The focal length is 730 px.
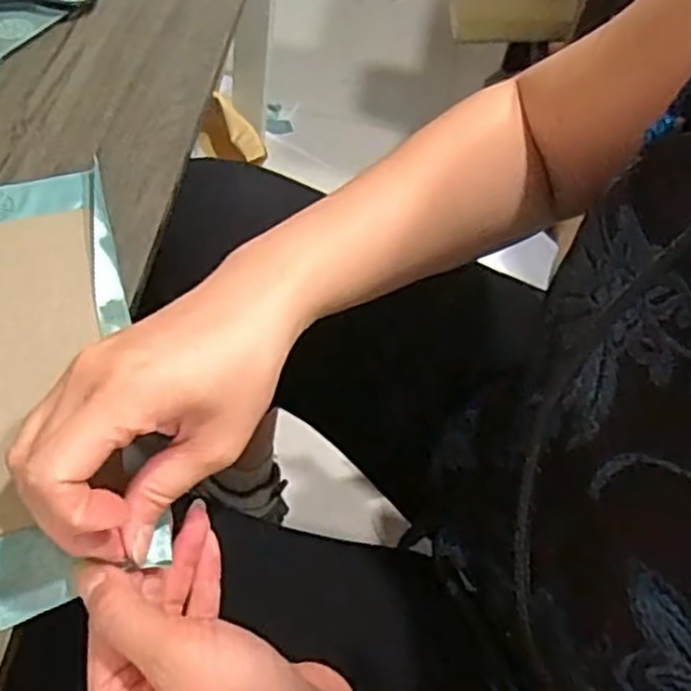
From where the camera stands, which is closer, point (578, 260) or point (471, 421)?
point (578, 260)

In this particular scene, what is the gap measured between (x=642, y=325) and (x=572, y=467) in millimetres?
62

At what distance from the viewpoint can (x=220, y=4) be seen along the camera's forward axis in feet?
1.793

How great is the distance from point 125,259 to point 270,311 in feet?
0.431

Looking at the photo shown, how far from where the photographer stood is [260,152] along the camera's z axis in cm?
103.9

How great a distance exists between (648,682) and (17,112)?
45.4 centimetres

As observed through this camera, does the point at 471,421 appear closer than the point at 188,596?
No

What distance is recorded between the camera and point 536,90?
0.394 meters

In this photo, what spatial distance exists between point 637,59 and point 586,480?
189mm

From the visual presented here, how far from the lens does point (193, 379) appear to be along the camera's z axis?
27.7 cm

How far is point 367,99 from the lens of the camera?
1565 millimetres

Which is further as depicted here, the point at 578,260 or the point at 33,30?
the point at 33,30

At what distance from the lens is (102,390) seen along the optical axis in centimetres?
26.4

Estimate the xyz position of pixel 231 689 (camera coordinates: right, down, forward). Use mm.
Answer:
(-40, 116, 260)

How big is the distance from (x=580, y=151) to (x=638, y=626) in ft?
0.796

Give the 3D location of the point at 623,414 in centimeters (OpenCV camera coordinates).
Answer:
(10.1, 2.4, 28.6)

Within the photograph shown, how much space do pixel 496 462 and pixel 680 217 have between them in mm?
209

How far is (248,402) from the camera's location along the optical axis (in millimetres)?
298

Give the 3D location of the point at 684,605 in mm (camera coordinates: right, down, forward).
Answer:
(105, 80, 253)

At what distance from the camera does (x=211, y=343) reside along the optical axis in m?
0.290

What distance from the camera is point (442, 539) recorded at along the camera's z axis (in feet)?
1.525
